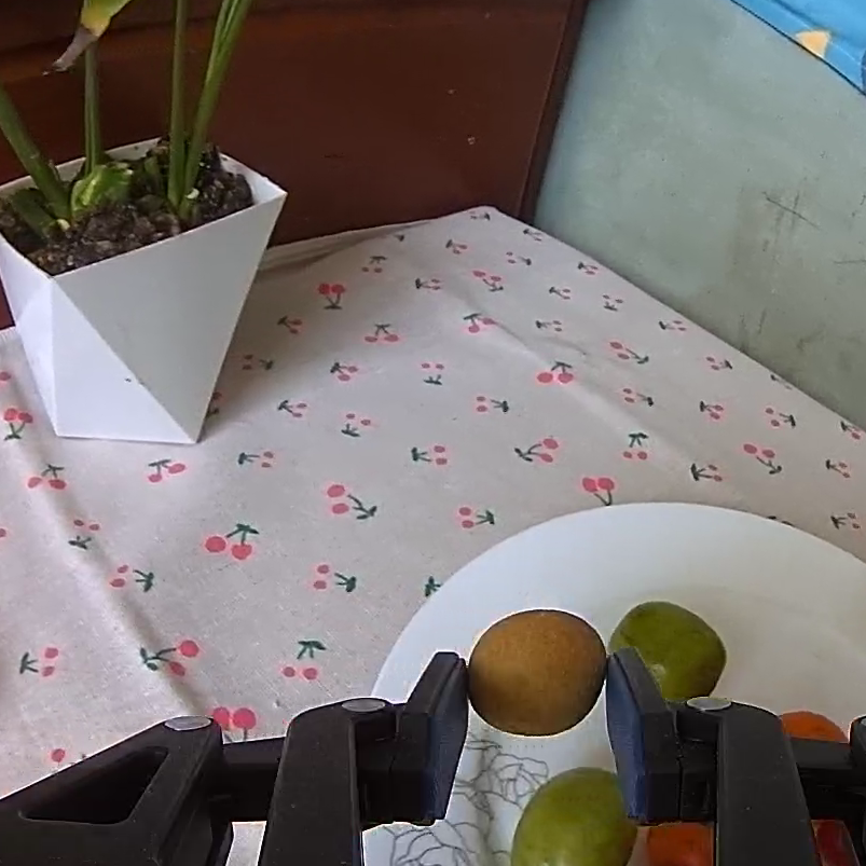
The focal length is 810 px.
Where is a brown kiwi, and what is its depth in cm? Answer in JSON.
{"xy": [537, 668], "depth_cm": 14.2}
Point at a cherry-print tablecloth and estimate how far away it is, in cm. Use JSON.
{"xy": [381, 401], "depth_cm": 30.6}
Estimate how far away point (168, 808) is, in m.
0.07
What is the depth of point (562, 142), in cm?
45.8
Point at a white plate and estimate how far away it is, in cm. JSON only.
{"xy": [758, 574], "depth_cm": 26.2}
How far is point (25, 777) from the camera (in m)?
0.17
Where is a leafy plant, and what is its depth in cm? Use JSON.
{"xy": [138, 304], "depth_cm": 21.5}
